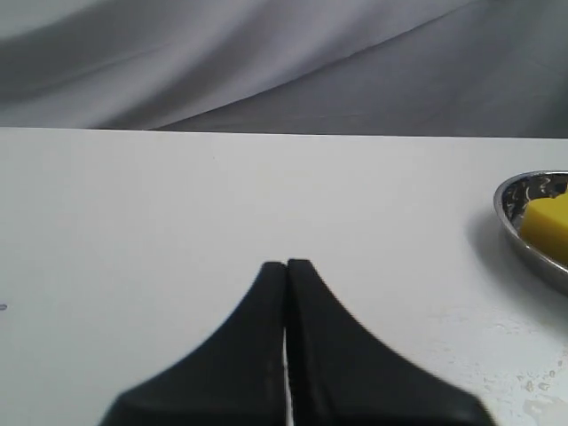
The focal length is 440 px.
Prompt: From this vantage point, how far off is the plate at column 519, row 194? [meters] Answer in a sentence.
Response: The distance from the camera to the plate at column 519, row 194 is 0.485 m.

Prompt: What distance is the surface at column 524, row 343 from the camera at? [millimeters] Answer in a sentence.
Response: From the lens, the surface at column 524, row 343 is about 342 mm away.

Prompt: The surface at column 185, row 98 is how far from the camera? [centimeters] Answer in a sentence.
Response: The surface at column 185, row 98 is at a depth of 114.7 cm.

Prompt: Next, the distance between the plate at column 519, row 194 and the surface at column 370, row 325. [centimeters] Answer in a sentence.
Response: The distance from the plate at column 519, row 194 to the surface at column 370, row 325 is 25.3 cm.

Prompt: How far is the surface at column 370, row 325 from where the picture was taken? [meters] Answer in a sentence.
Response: The range from the camera to the surface at column 370, row 325 is 0.354 m.

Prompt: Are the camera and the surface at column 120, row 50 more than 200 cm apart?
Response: no

